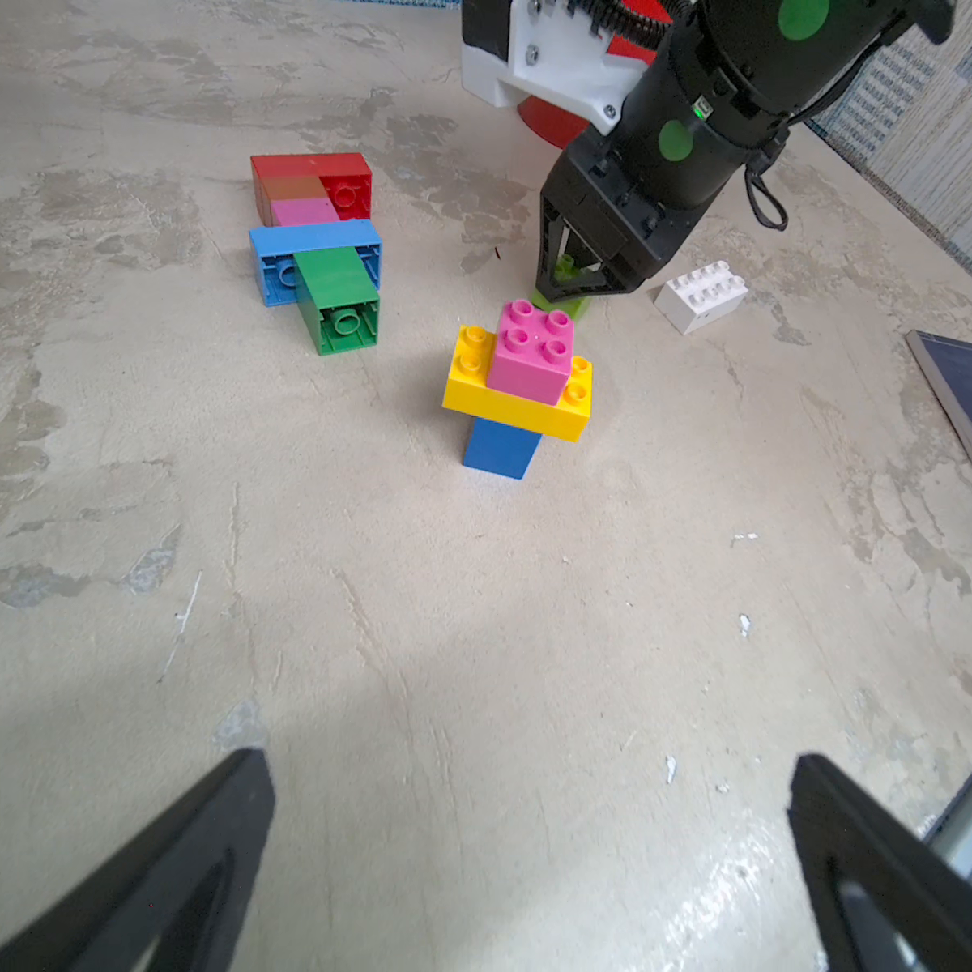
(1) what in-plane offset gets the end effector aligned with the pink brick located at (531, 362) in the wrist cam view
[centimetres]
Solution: Translate 0.2 cm left and 2.7 cm up.
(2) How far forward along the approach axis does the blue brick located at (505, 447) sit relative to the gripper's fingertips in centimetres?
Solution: 17.1 cm.
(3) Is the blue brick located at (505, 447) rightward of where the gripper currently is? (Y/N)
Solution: N
